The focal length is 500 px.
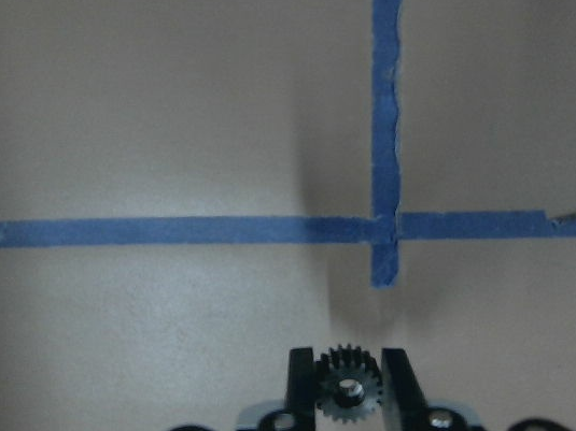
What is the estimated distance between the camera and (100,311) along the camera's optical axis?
0.623ft

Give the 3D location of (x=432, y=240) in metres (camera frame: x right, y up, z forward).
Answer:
(0.051, -0.009, 0.174)

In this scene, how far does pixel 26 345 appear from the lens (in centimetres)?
19.6

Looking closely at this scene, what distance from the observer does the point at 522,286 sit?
17.5 centimetres

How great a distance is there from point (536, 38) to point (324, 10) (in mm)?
69

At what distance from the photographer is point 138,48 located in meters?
0.168

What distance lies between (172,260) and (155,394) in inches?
2.16

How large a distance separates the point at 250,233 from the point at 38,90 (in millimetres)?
87

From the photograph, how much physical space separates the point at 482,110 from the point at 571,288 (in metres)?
0.072

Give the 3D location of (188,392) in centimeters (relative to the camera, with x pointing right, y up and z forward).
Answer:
(-3.8, -6.8, 19.5)

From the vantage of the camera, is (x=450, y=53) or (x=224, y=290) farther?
(x=224, y=290)

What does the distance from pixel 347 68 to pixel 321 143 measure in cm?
2.6

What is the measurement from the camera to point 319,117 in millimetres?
168

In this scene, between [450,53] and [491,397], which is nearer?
[450,53]

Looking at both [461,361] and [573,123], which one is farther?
[461,361]

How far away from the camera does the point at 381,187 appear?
6.75 inches

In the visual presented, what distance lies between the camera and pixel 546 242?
171mm

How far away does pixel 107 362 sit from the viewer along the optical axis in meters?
0.195

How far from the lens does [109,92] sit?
0.172 metres

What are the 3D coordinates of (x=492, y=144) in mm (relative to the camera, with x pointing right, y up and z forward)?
(69, 24, 165)

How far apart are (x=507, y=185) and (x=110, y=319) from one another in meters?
0.151
